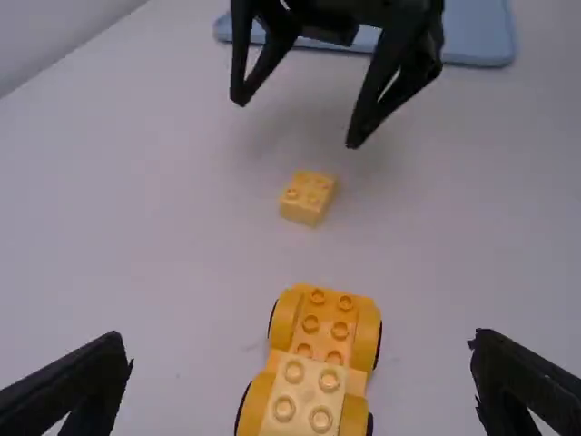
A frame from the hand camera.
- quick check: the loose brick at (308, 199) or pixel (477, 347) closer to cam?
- The closer one is pixel (477, 347).
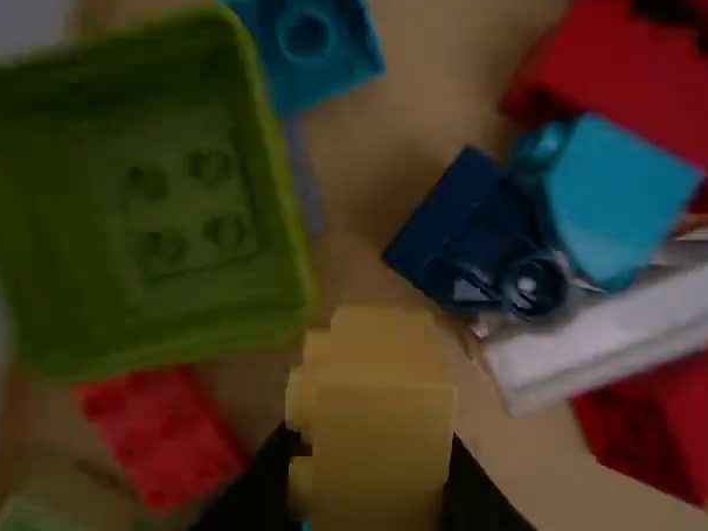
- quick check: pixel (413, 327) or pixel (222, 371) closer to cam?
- The closer one is pixel (413, 327).
